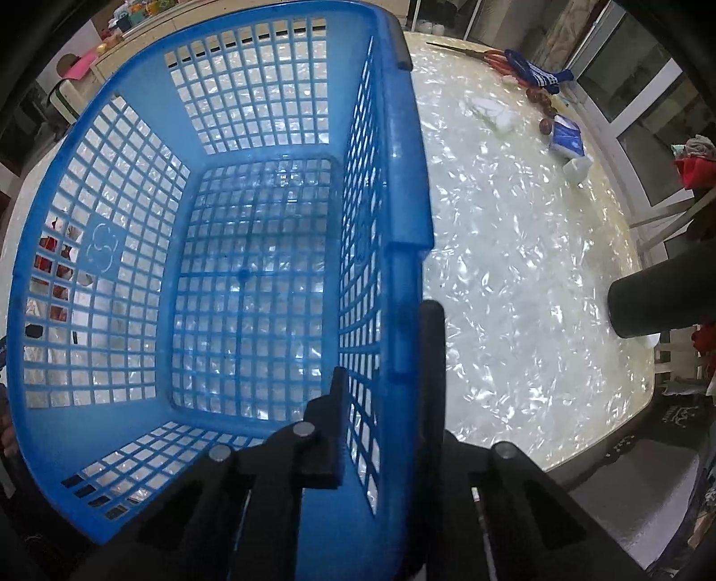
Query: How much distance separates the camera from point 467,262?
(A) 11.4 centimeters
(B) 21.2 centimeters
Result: (B) 21.2 centimeters
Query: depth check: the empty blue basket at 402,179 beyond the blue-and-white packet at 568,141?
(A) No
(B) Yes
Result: (A) No
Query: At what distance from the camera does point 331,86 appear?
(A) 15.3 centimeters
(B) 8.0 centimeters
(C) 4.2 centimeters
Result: (A) 15.3 centimeters
